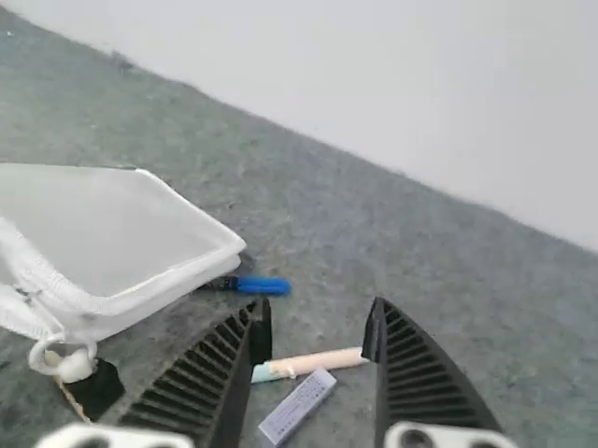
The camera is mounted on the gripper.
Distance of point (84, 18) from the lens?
Approximately 573 millimeters

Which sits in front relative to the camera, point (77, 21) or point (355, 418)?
Point (355, 418)

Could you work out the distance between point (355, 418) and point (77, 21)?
Approximately 616 millimeters

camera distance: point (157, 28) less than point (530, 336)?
No

